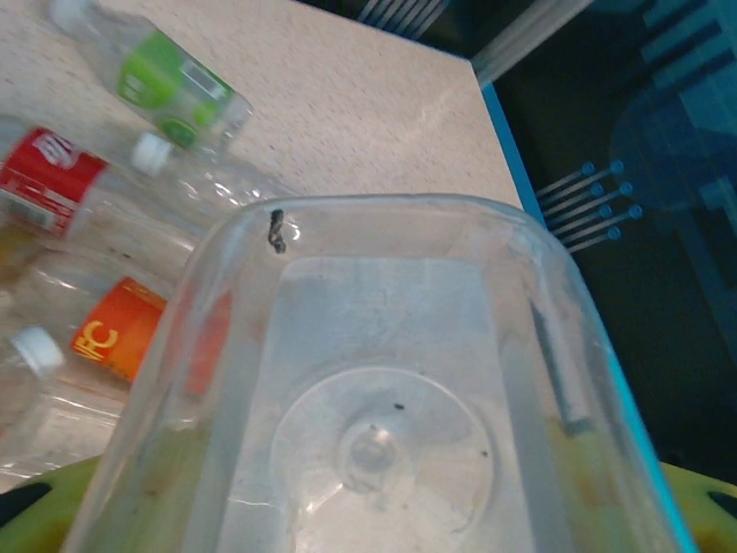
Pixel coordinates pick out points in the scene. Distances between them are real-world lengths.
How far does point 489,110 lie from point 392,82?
232 mm

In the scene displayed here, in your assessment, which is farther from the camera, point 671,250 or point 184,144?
point 671,250

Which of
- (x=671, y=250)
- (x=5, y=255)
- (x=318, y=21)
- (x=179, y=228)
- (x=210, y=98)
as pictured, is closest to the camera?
(x=5, y=255)

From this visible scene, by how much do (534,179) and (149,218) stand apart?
63.4 cm

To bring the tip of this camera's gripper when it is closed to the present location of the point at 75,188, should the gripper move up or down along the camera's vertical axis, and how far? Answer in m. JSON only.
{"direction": "up", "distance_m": 0.090}

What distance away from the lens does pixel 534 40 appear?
2.374ft

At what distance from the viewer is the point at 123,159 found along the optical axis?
0.368 m

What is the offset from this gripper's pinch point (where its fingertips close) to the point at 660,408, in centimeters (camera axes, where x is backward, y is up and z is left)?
(-54.9, -15.8, -42.1)

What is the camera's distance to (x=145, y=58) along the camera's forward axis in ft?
1.134

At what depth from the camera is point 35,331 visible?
0.859 ft

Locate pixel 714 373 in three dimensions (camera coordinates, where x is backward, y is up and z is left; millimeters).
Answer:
(-589, -130, -460)

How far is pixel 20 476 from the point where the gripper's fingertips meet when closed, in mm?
289

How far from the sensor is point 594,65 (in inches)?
26.40

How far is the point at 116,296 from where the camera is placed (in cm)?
28.0

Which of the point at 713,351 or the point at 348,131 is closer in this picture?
the point at 348,131

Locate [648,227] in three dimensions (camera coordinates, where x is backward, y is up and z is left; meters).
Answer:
(-0.635, 0.069, -0.401)

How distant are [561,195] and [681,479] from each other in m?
0.737

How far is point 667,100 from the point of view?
60.4 centimetres

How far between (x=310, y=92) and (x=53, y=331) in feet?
1.226

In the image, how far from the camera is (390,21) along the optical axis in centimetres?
64.9

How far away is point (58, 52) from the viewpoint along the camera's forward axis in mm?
365

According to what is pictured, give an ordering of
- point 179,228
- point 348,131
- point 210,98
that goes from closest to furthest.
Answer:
point 179,228 < point 210,98 < point 348,131

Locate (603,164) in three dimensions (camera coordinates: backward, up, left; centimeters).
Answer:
(-67.5, 16.9, -35.7)

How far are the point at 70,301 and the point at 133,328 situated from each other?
0.058 meters

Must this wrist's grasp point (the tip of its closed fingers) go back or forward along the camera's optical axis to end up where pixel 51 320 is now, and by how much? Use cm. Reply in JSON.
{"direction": "forward", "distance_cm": 18.6}

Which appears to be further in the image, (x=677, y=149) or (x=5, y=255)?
(x=677, y=149)

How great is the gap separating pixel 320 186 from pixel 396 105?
20.4 centimetres
